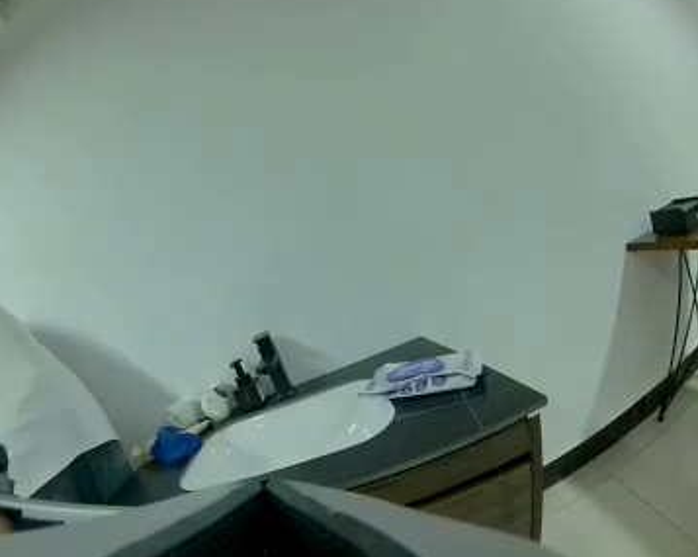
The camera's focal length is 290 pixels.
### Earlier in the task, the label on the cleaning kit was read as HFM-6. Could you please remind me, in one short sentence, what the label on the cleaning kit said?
The label on the cleaning kit said HFM-6.

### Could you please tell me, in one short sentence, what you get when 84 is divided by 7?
84 divided by 7 is 12.

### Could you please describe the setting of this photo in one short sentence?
It is an indoor washing area with a sink set into a dark countertop against a pale wall.

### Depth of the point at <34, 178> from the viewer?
around 67 centimetres

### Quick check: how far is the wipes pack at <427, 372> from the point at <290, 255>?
around 47 centimetres

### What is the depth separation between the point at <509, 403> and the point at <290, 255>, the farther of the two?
around 40 centimetres

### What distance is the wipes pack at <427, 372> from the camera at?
around 52 centimetres

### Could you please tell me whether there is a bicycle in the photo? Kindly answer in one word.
No

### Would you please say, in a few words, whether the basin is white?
Yes, it is white.

